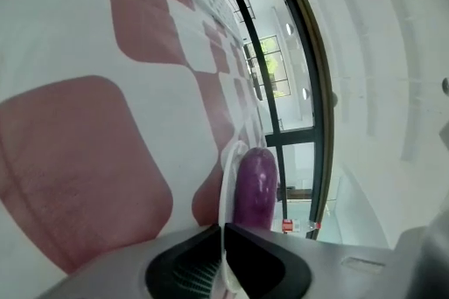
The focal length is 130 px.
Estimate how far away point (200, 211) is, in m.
0.101
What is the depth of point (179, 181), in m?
0.085
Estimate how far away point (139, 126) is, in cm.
6.2
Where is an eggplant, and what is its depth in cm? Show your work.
Position in the image: (254, 189)
Endpoints: (235, 185), (277, 190)
Span in the image = √((277 − 235)² + (190 − 185)²) = 42 px
Physical span ≈ 4.4 cm
Depth = focal length × physical span ÷ span in the image = 130 × 4.4 ÷ 42 = 13.6 cm
